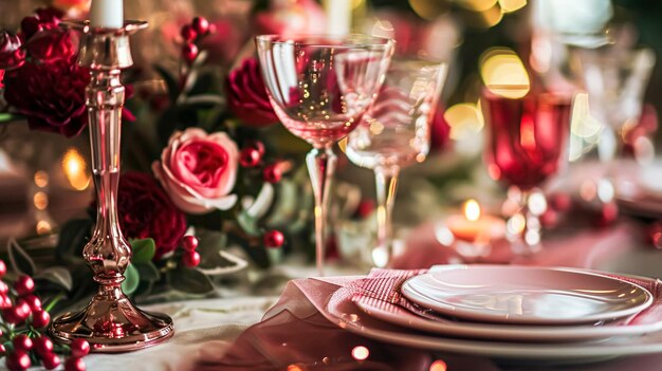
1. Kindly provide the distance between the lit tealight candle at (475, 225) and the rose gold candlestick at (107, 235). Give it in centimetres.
52 cm.
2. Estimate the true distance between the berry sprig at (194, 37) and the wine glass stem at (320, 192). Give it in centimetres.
17 cm.
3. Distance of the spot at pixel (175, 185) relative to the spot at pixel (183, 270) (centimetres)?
7 cm.
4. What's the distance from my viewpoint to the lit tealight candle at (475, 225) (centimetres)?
145 cm.
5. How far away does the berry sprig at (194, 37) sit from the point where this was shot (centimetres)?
120 cm.
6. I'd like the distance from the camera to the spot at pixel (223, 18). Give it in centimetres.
145 cm.
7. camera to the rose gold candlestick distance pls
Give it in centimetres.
103 cm.
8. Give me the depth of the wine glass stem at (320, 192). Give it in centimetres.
116 cm.
